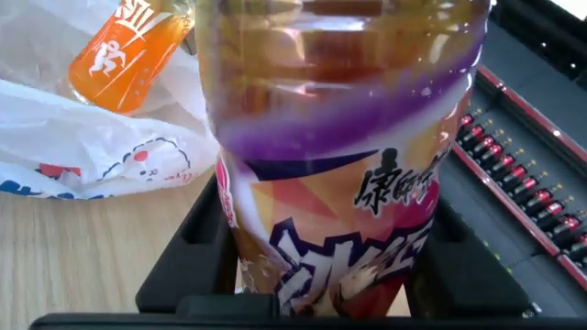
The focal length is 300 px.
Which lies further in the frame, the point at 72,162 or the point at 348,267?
the point at 72,162

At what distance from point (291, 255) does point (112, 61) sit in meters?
0.275

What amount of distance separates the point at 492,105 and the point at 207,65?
2337 mm

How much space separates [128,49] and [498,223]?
6.638 ft

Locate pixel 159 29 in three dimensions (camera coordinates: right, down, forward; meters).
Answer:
(-0.113, -0.118, 0.255)

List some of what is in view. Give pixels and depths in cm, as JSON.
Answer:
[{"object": "bottle", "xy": [339, 148], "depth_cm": 5.9}]

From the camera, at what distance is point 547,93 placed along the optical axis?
1936mm

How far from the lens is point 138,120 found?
21.6cm

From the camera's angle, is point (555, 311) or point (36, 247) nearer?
point (36, 247)

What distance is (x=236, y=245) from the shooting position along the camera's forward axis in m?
0.088

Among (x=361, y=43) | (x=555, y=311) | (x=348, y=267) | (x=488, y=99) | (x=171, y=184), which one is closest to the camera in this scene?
(x=361, y=43)

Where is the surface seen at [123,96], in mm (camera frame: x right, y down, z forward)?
(-161, -67, 287)

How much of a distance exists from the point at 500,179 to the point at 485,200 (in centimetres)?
19.0

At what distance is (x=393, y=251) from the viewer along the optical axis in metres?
0.074

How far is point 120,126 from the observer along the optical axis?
209mm

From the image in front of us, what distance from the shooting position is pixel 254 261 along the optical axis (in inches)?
3.22

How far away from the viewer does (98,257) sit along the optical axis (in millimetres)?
212

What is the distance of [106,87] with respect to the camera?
0.903 ft
